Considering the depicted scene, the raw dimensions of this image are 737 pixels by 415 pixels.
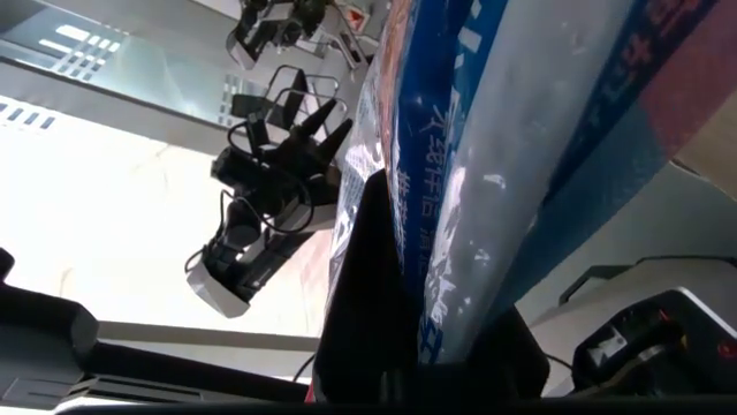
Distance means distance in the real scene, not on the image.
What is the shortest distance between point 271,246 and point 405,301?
1.985 ft

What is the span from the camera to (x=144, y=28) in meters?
2.988

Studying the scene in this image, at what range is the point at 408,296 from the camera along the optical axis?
77 millimetres

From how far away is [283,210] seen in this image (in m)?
0.609

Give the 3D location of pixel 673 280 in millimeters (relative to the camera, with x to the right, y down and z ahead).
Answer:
(736, 183, 904)

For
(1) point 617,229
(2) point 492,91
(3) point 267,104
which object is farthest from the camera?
(3) point 267,104

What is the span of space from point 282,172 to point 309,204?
6.6 centimetres

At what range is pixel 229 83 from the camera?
3290mm

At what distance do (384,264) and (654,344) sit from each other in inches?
38.43

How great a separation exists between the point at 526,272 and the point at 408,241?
2.2 centimetres

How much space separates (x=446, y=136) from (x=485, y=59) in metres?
0.016

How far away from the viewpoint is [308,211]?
0.609 metres

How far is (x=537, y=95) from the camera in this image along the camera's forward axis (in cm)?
4.5

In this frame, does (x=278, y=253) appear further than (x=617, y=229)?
No

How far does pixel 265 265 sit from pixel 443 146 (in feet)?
2.107

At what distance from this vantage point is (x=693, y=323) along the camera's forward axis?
0.744m

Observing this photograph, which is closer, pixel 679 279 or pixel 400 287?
pixel 400 287

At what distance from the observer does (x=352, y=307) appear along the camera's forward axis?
0.250 feet

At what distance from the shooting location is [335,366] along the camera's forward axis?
0.069 meters

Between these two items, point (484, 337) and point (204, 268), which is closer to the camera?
point (484, 337)

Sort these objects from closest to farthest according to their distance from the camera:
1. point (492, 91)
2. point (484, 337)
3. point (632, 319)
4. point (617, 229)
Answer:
point (492, 91)
point (484, 337)
point (632, 319)
point (617, 229)

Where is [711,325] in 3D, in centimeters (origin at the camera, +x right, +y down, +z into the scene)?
(66.3, 23.4, 72.5)

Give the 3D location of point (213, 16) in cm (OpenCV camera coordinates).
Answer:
(-130.9, -159.1, 316.5)
